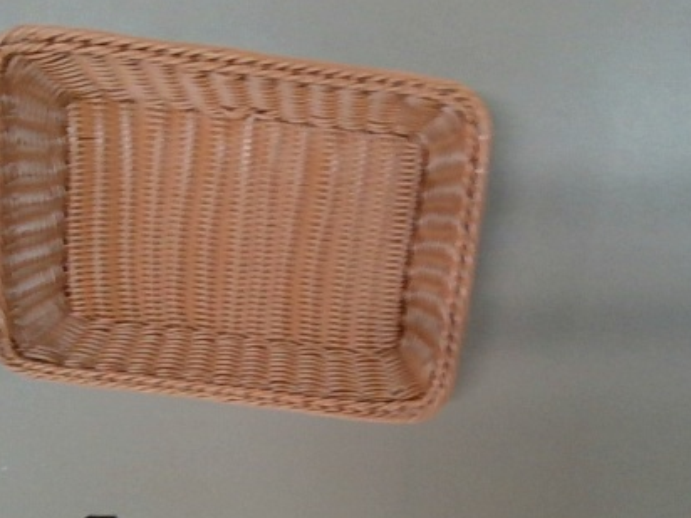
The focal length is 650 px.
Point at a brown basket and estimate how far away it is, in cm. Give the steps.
Position in the image: (222, 225)
Opposite edges: (199, 394), (243, 52)
Apparent size = sqrt((243 - 199)^2 + (394 - 52)^2) = 345 px
Actual size ≈ 24.4 cm
Depth = focal length * actual size / apparent size = 650 * 24.4 / 345 = 46.0 cm
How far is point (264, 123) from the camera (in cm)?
49.2
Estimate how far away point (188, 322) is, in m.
0.530
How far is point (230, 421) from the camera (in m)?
0.551
